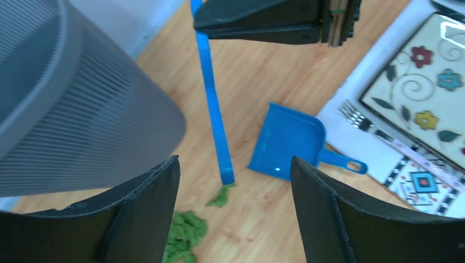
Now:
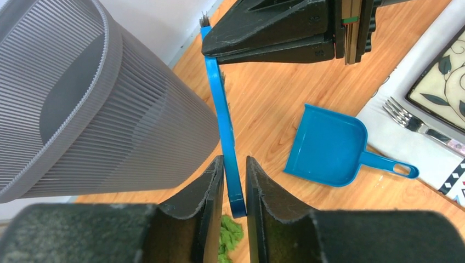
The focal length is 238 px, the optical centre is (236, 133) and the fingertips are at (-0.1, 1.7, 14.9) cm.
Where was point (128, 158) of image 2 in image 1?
[84, 155]
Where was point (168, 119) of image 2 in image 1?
[130, 113]
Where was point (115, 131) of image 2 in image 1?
[70, 126]
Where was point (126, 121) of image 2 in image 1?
[82, 115]
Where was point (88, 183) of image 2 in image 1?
[37, 183]
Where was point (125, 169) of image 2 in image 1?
[81, 166]
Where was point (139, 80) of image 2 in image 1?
[99, 72]
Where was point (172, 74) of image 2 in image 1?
[135, 66]
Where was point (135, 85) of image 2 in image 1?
[95, 77]
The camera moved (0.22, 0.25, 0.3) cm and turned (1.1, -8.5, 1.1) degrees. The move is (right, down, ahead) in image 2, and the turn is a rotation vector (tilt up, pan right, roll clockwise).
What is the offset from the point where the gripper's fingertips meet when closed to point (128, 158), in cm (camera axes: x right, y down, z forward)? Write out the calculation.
Match in image 1: (84, 155)
Lens distortion: small
Corrected for the turn = (84, 155) rotated by (-1.1, 8.5, -1.1) degrees = (130, 160)
Shift in x = 130 - 128 = 2 px, too small to triangulate
Depth by eye ≈ 31.0 cm
Right of the camera ≈ -14.3 cm
Down from the camera ≈ 3.3 cm
Offset = (right, down, depth) - fingertips = (-14.3, 3.3, 31.0) - (-0.1, 1.7, 14.9) = (-14.2, 1.6, 16.1) cm
Would the fingertips close on that exact spot? no
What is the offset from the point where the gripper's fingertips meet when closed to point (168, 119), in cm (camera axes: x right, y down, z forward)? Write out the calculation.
Match in image 1: (130, 113)
Lens distortion: small
Corrected for the turn = (130, 113) rotated by (-1.1, 8.5, -1.1) degrees = (170, 120)
Shift in x = 170 - 168 = 2 px, too small to triangulate
Depth by eye ≈ 32.1 cm
Right of the camera = (x - centre x) × depth / focal length = (168 - 236) × 32.1 / 238 = -9.2 cm
Down from the camera = (y - centre y) × depth / focal length = (119 - 133) × 32.1 / 238 = -1.9 cm
Offset = (right, down, depth) - fingertips = (-9.2, -1.9, 32.1) - (-0.1, 1.7, 14.9) = (-9.1, -3.6, 17.2) cm
Would the fingertips close on that exact spot? no
